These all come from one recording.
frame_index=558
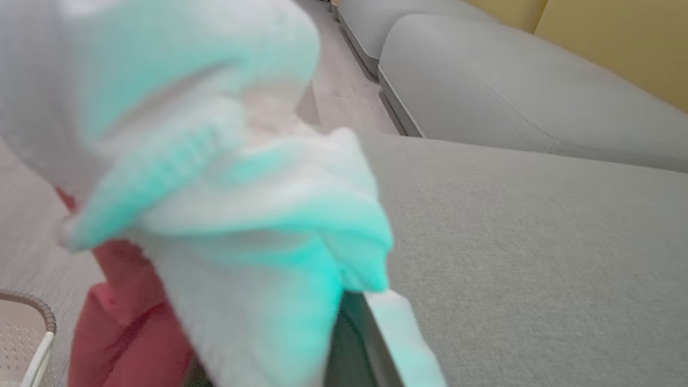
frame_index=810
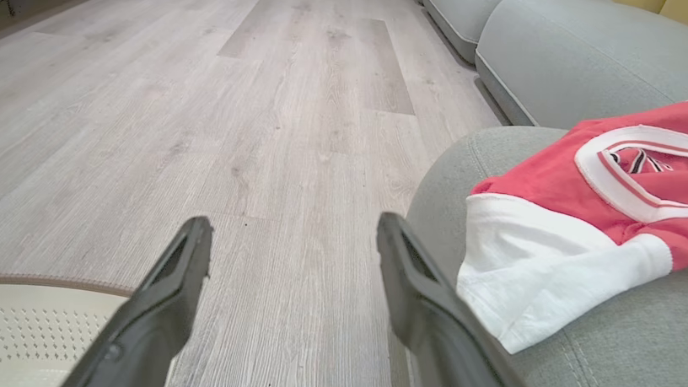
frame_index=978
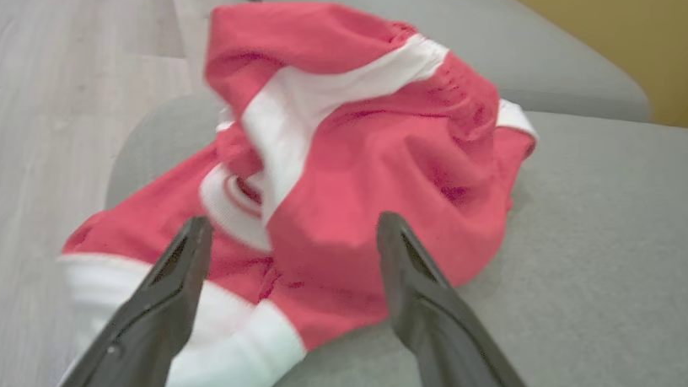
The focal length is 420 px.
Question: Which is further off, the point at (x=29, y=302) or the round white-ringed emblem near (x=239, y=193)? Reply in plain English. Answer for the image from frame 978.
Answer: Checking the point at (x=29, y=302) against the round white-ringed emblem near (x=239, y=193), the farther from the camera turns out to be the point at (x=29, y=302).

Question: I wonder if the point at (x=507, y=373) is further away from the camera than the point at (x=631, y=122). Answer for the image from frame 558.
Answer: no

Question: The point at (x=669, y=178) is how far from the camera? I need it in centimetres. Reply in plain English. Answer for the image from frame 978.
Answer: The point at (x=669, y=178) lies at roughly 48.9 centimetres from the camera.

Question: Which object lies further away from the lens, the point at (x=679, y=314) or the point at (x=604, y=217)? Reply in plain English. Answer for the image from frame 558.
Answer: Checking the point at (x=679, y=314) against the point at (x=604, y=217), the farther from the camera turns out to be the point at (x=604, y=217).

